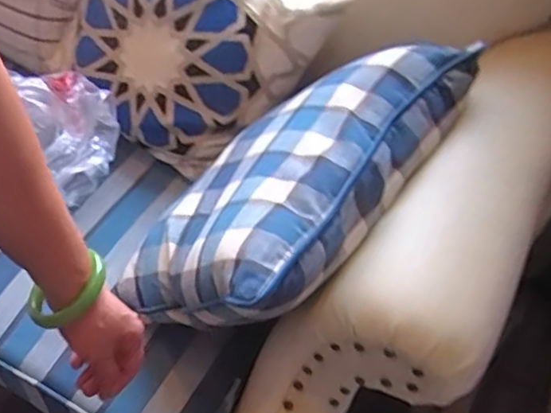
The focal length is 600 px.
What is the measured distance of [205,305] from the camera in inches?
26.12

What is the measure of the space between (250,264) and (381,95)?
12.09 inches

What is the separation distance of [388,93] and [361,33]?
0.716ft

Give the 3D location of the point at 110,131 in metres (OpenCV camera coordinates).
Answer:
(-0.254, -0.112, 0.918)

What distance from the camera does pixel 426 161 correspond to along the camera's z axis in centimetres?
77.1

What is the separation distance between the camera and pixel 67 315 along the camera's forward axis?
46.3 cm

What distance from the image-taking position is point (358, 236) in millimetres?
706

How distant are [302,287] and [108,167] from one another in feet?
1.35

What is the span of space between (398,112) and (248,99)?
0.25 meters

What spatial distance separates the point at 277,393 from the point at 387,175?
313 millimetres

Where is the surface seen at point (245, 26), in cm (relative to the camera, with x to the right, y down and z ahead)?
(-4.7, -24.9, 89.4)

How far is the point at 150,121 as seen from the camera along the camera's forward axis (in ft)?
3.13

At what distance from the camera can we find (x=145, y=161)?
3.270ft

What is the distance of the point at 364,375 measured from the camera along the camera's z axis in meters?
0.72

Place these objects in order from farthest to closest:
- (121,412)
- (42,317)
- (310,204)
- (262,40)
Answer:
(262,40)
(121,412)
(310,204)
(42,317)

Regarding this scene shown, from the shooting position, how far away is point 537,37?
0.94m

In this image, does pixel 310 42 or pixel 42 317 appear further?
pixel 310 42

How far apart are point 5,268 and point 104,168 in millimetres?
203

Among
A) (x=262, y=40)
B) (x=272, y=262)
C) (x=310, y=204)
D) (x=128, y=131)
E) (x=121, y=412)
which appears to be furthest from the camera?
(x=128, y=131)

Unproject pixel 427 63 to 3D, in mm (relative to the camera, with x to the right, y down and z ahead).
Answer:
(180, -170, 803)

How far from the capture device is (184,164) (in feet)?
3.20

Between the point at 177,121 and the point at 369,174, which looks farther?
the point at 177,121

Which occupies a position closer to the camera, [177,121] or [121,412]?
[121,412]
